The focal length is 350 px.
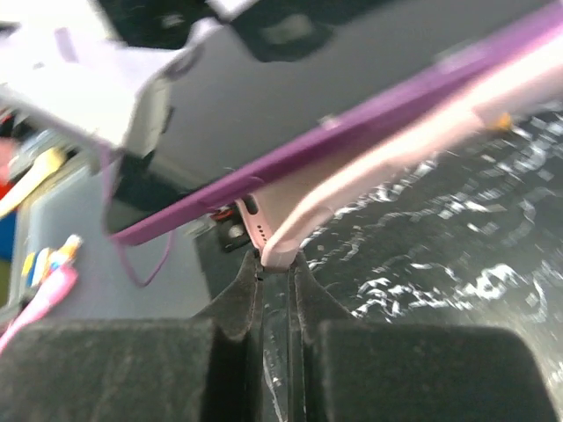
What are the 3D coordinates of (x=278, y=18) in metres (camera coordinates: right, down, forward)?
(-0.001, -0.054, 0.094)

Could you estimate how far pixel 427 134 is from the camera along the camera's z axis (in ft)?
0.198

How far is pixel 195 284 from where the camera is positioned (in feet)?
1.710

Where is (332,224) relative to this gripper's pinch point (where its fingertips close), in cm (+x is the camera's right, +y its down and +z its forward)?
(7.0, -0.6, 31.4)

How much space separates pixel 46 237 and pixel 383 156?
2.838 ft

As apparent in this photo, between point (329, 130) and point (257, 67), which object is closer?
point (329, 130)

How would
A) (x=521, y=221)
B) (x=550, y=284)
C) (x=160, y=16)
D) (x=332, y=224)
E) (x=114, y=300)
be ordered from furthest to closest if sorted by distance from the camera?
1. (x=114, y=300)
2. (x=332, y=224)
3. (x=521, y=221)
4. (x=550, y=284)
5. (x=160, y=16)

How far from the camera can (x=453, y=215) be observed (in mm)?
402

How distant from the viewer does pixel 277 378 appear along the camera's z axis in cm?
41.6

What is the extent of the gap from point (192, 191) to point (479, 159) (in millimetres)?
432

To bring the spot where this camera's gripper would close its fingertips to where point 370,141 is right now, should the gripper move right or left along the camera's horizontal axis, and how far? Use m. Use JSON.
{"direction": "right", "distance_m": 0.018}

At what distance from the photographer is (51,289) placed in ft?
2.002

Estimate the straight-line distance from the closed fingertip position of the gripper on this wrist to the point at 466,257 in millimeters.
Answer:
310

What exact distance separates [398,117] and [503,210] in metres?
0.395

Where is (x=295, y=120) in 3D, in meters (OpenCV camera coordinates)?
(0.003, -0.018, 0.067)

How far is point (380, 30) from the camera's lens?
2.63 inches

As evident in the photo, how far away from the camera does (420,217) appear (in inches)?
16.49

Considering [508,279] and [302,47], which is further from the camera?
[508,279]

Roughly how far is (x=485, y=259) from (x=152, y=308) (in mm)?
466

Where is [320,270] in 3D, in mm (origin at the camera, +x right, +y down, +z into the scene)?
(50, 72, 446)

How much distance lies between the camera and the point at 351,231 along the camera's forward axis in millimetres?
449

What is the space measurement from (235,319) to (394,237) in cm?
37.5

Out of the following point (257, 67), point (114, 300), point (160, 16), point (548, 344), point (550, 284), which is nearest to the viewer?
point (548, 344)

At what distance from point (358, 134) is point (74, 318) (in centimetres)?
69.4

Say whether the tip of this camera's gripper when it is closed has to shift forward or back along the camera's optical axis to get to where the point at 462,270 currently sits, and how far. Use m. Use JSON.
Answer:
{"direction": "forward", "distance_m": 0.226}

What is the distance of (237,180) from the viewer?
6.9 centimetres

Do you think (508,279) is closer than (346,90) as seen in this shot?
No
